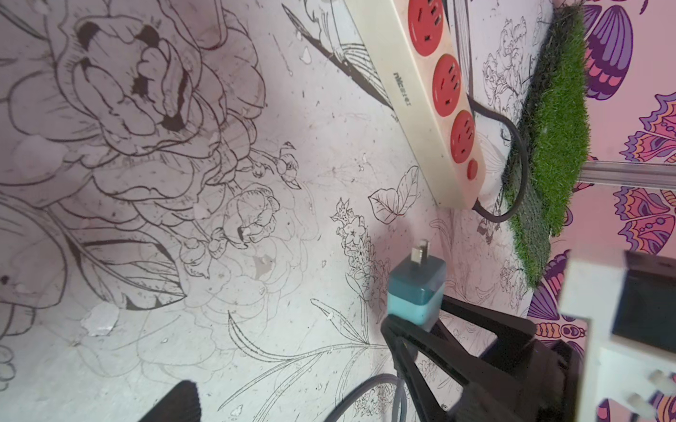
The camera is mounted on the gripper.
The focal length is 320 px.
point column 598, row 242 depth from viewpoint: 27 inches
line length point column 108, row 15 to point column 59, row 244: 3 inches
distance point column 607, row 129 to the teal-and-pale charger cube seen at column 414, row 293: 27 inches
